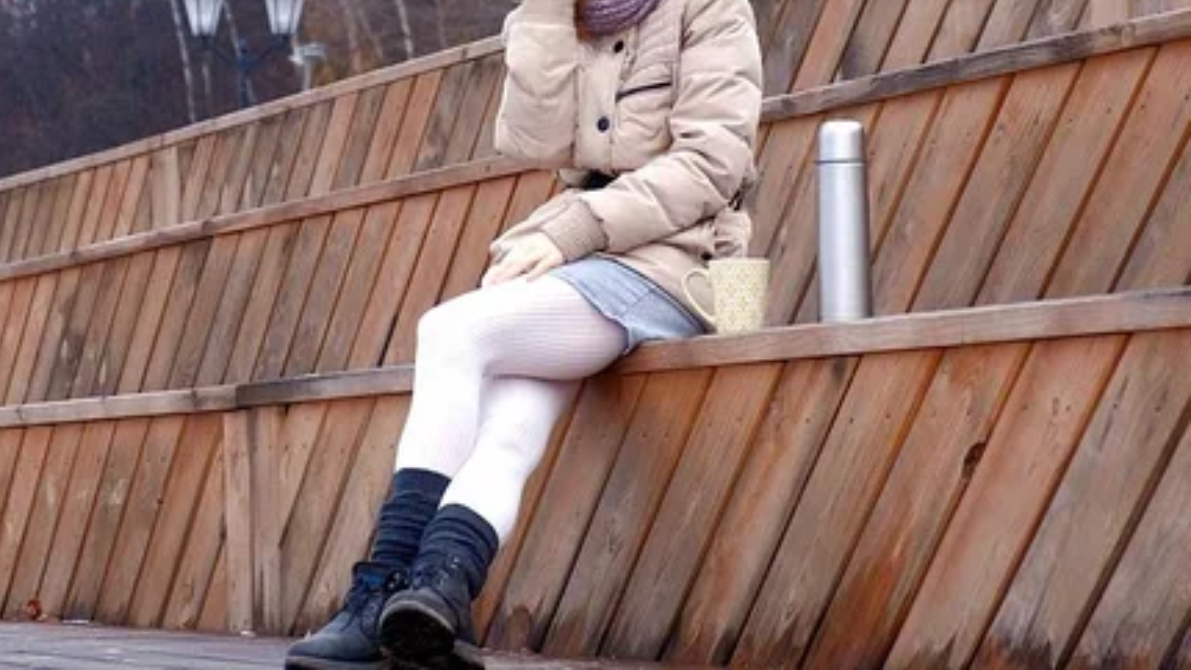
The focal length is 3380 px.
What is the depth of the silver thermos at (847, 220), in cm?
628.1
